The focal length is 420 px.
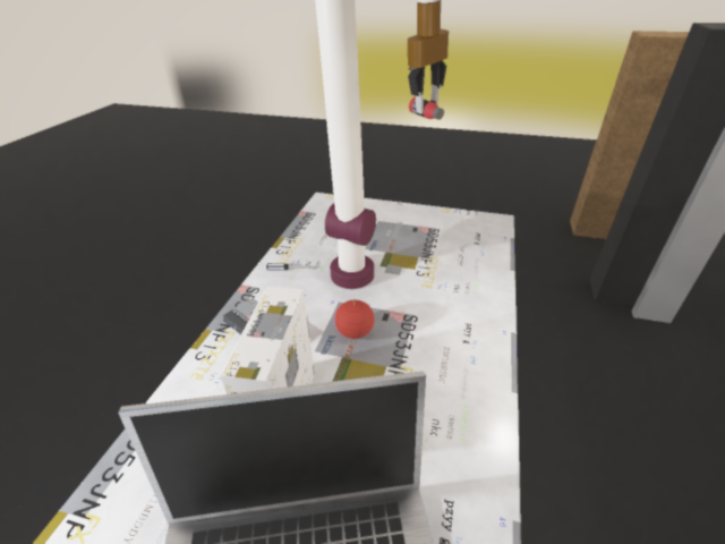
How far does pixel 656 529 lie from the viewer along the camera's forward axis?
55.03 inches

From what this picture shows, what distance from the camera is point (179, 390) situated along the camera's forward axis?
2.363ft

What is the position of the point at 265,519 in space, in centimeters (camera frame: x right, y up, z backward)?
(-12.5, -32.0, -54.2)

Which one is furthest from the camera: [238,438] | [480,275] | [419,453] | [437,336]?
[480,275]

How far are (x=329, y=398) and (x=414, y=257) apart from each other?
1.992 feet

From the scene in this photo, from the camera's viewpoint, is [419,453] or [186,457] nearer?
[186,457]

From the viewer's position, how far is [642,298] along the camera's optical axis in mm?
2136

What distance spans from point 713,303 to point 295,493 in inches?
105.06

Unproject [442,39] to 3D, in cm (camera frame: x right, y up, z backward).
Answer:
(19.3, 56.3, -101.2)

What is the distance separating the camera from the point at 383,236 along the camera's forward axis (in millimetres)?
1109

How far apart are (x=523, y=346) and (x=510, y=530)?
5.369 ft

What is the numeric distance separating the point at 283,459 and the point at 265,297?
222mm

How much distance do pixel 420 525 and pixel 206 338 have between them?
0.51 m

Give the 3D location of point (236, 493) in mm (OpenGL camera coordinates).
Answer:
(-159, -279, -528)

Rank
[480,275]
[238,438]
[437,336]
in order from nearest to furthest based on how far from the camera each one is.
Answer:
[238,438] → [437,336] → [480,275]

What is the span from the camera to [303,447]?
0.50 metres

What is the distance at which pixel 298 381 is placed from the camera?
63.9 centimetres

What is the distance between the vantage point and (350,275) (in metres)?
0.92

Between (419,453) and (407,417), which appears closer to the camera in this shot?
(407,417)

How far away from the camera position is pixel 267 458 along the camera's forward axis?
50.5 cm

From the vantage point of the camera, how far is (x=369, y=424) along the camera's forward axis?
1.641 feet

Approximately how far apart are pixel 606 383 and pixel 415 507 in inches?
66.28

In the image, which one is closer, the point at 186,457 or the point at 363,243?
the point at 186,457
